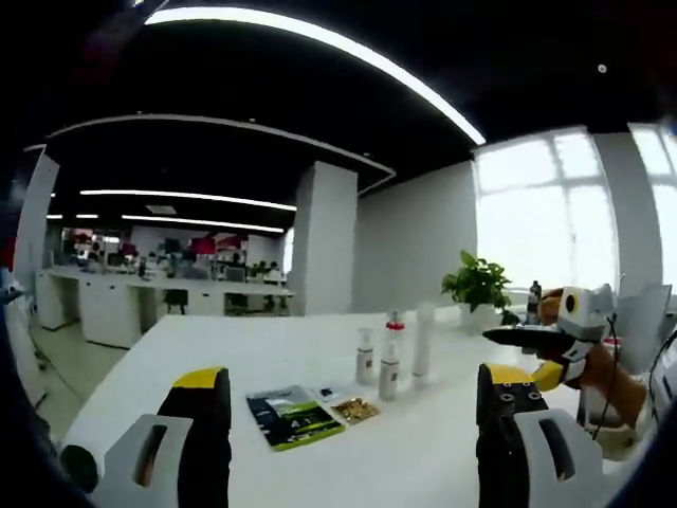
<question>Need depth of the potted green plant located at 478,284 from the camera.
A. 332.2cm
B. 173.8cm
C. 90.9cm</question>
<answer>C</answer>
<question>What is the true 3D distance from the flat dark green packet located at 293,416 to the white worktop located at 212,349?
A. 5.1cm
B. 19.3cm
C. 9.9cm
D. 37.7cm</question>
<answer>D</answer>
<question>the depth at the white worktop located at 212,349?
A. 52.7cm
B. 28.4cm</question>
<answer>A</answer>
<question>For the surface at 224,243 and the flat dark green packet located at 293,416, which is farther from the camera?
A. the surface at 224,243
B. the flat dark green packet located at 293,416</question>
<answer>A</answer>
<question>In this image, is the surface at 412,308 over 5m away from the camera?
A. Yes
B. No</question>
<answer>B</answer>
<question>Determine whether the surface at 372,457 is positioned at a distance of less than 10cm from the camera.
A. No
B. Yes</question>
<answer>A</answer>
